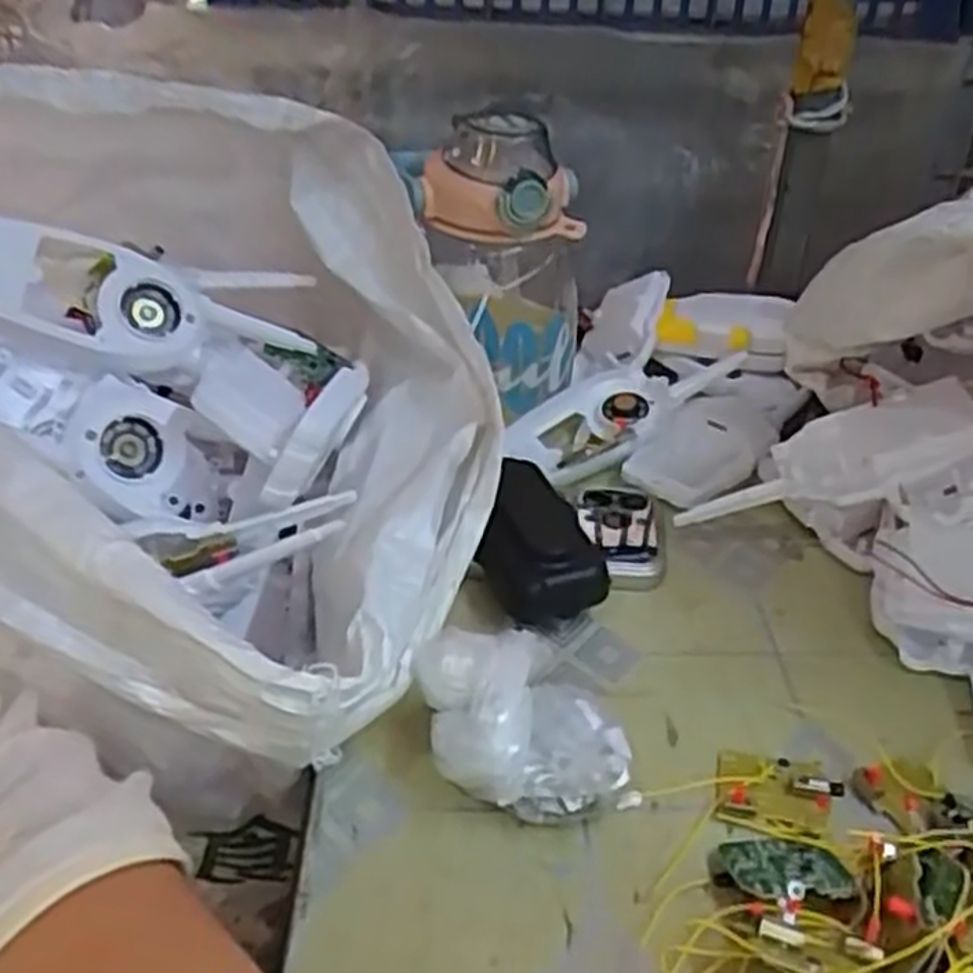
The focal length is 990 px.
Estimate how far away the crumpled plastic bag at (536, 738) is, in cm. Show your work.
Endpoints: (430, 742), (629, 742)
Physical span ≈ 7.5 cm
Span in pixels = 629 - 430 = 199 px
Distance = focal length · physical span / span in pixels = 990 · 7.5 / 199 = 37.3 cm
